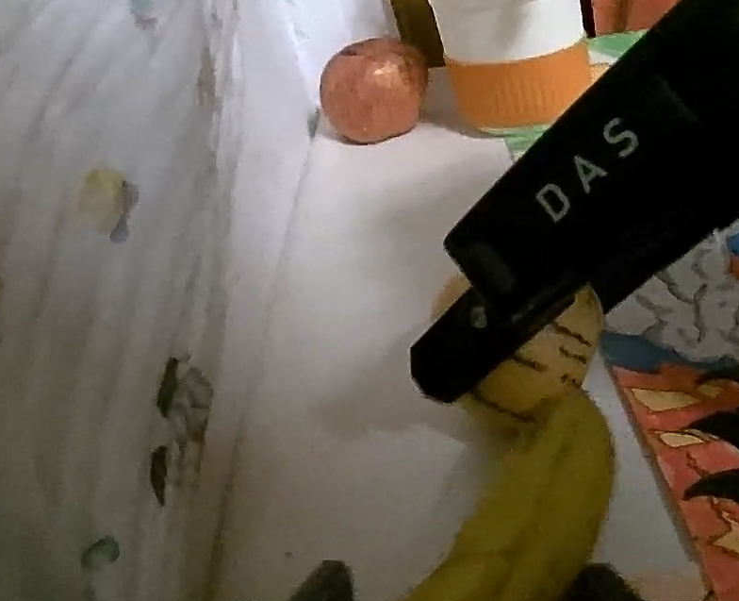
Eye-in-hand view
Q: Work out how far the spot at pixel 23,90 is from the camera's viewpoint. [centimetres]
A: 13.3 cm
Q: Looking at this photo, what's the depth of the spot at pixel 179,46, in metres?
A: 0.176 m
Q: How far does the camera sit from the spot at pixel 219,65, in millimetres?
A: 225 mm
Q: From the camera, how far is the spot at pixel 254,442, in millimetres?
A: 230 mm
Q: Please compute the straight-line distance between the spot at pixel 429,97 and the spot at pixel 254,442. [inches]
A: 10.6 in
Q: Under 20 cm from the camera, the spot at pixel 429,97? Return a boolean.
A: False
